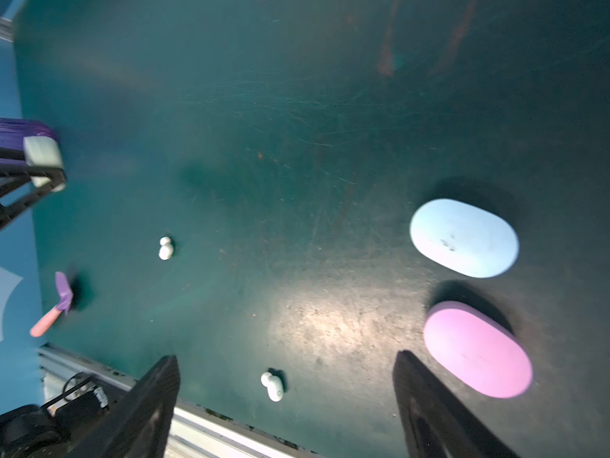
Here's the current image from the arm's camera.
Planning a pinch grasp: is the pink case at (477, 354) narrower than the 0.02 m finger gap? no
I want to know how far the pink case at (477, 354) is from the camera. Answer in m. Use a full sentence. The pink case at (477, 354) appears at a camera distance of 0.168 m.
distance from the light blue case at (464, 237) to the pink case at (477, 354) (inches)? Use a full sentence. The distance separating the light blue case at (464, 237) and the pink case at (477, 354) is roughly 2.8 in.
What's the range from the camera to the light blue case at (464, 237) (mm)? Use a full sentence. The estimated depth of the light blue case at (464, 237) from the camera is 166 mm.
